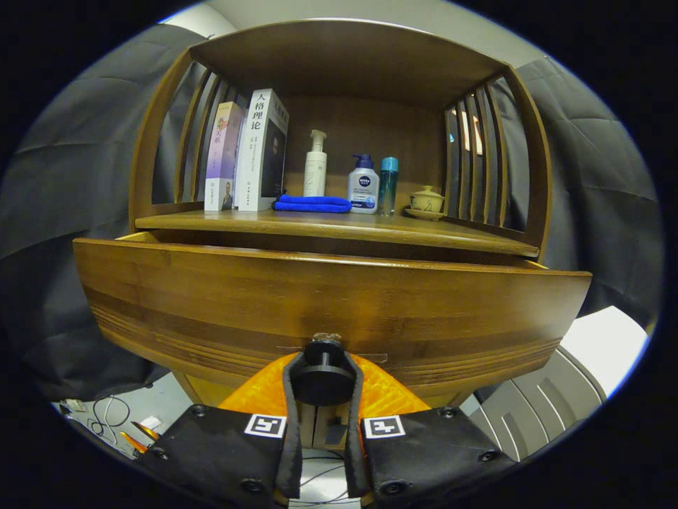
How much distance lies between the counter located at (338, 227) and the folded blue cloth located at (313, 203), point to point? In inches, please.
Answer:
Approximately 7.8 in
How much distance lies between the white pump bottle located at (315, 167) and the surface at (320, 325), point to point? In inches, please.
Answer:
Approximately 15.1 in
How much distance lies between the saucer located at (424, 214) and the squat white-and-blue pump bottle located at (364, 187), point to point? In inches, please.
Answer:
Approximately 5.6 in
How much distance lies between the surface at (160, 249) and the wooden drawer located at (325, 304), point to point? In inches, please.
Answer:
Approximately 4.7 in
How much distance lies between the surface at (296, 144) and the surface at (218, 171), point to point? In inches, please.
Answer:
Approximately 10.2 in
How much distance lies between the surface at (486, 231) and the surface at (421, 339), point to point? In inches, please.
Answer:
Approximately 11.7 in
Checking: how far is the folded blue cloth located at (313, 203) from my camera right now? In inches, please.
Answer:
Approximately 15.5 in
Camera distance of the white pump bottle located at (315, 167)? In inches, please.
Answer:
Approximately 16.9 in
